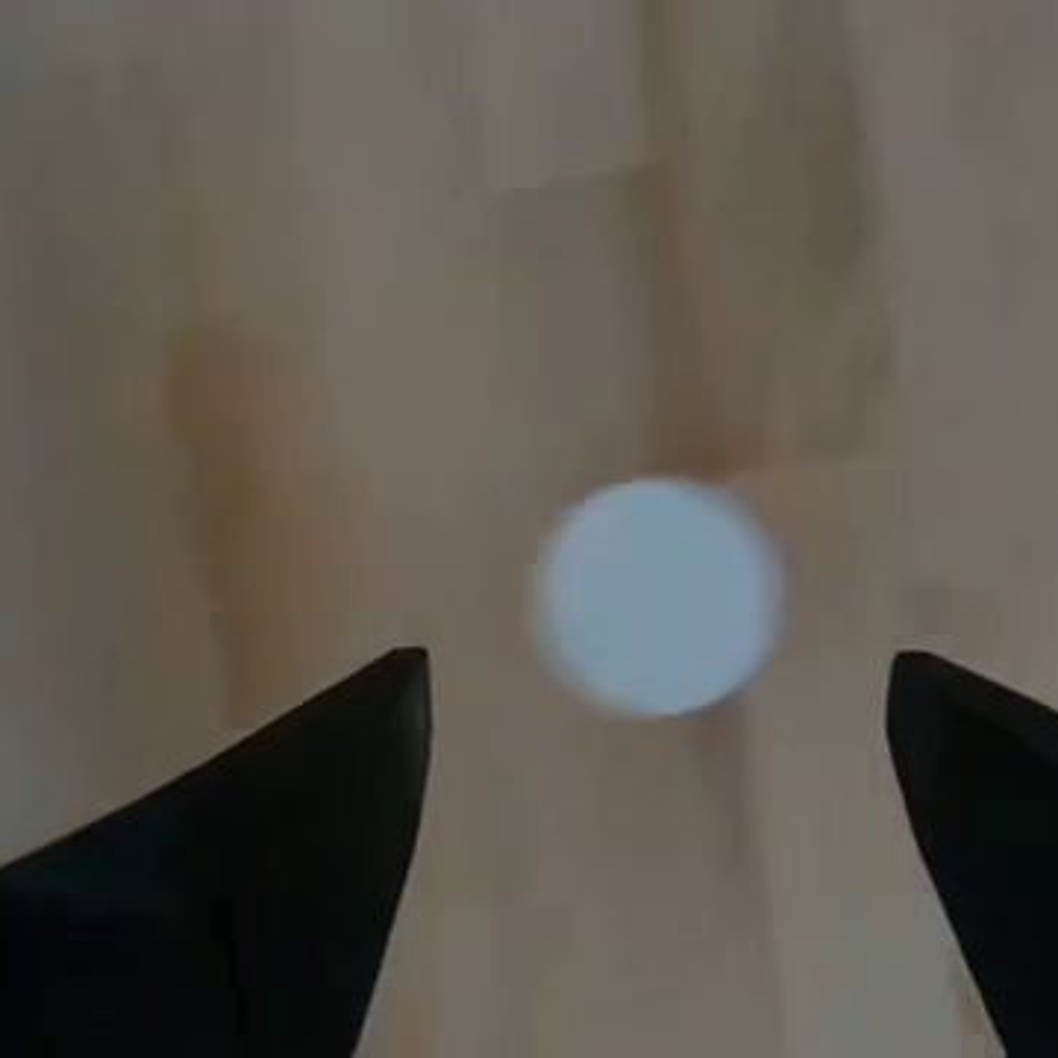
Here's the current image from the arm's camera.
Width of the white cap please. I need it in centimeters.
Answer:
~4.6 cm
